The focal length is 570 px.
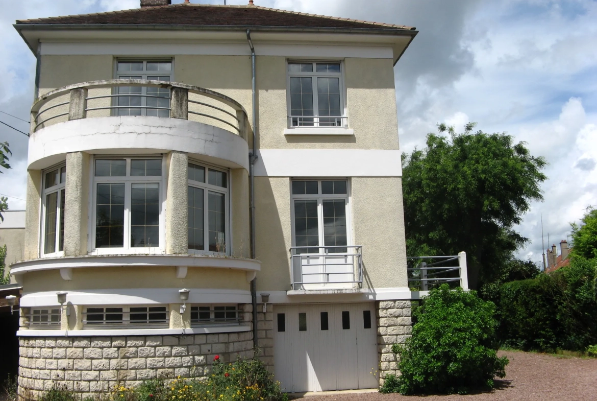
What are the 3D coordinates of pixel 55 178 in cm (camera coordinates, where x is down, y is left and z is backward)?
(-46, 503, -1176)

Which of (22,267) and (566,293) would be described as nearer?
(22,267)

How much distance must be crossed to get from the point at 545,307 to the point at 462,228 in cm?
842

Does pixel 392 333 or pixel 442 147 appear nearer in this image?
pixel 392 333

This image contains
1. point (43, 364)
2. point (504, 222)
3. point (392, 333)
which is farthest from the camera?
point (504, 222)

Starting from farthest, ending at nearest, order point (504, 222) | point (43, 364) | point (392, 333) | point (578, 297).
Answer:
point (504, 222), point (578, 297), point (392, 333), point (43, 364)

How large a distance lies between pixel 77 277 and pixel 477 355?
839 centimetres

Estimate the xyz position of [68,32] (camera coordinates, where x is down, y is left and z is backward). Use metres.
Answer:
(-3.89, 5.33, -13.17)

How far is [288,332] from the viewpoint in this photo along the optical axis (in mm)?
13125

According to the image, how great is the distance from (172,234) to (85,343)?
246 centimetres

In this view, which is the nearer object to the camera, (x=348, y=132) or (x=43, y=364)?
(x=43, y=364)

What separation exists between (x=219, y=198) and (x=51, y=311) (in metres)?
3.99

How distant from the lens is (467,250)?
26.7m

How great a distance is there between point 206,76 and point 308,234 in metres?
4.50

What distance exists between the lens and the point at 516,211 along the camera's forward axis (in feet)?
88.2

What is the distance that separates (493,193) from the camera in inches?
1029

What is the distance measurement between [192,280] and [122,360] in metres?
1.88

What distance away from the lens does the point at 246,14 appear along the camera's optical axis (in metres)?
15.5

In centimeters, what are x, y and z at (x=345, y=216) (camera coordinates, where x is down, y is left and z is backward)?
(38, -114, -1370)

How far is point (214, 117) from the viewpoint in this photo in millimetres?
12000

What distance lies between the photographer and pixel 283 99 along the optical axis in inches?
545

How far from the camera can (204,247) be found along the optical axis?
38.1 feet

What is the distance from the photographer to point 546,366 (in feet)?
52.7
